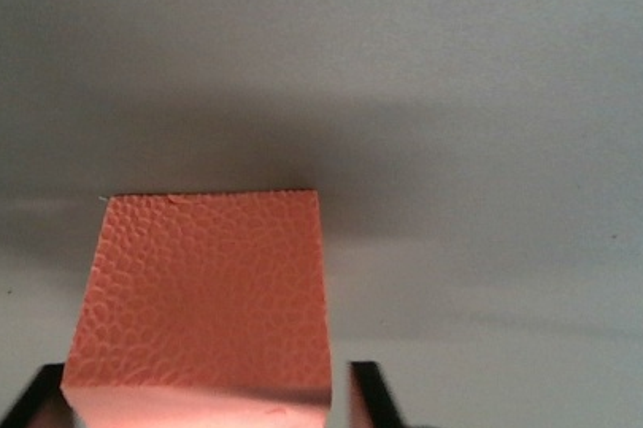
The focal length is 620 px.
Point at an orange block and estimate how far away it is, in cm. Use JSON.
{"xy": [196, 384], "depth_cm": 14.0}
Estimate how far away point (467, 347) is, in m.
0.23
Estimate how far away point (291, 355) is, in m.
0.14
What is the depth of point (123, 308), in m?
0.16
